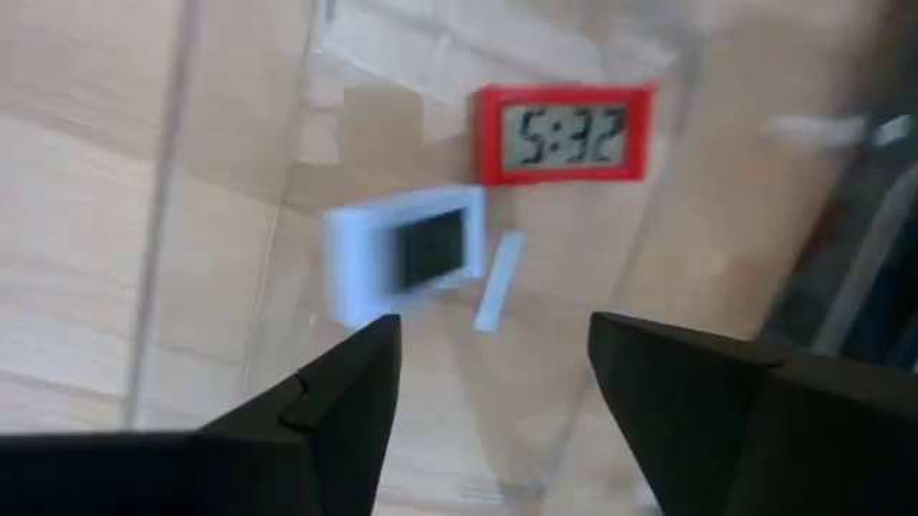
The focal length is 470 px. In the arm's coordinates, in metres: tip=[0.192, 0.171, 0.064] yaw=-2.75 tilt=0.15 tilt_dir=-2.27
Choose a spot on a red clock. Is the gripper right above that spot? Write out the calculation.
Red clock: pixel (562, 134)
Spot straight below the gripper: (463, 256)
Error right in the picture: about 0.037 m
Error up in the picture: about 0.044 m
Picture right, in the arm's axes = (cos(yaw), sin(yaw)) = (cos(-2.75), sin(-2.75)) = (-0.924, -0.382)
Picture up, in the arm's axes = (-sin(yaw), cos(yaw)) = (0.382, -0.924)
Move = error right * picture right + error up * picture up = 0.037 * (-0.924, -0.382) + 0.044 * (0.382, -0.924) = (-0.017, -0.055) m
Target = tip + move = (0.192, 0.171) + (-0.017, -0.055) = (0.175, 0.116) m
Length of the move = sqrt((-0.017)^2 + (-0.055)^2) = 0.058 m
Lined up (within 0.02 m)? 0.058 >= 0.02, so no
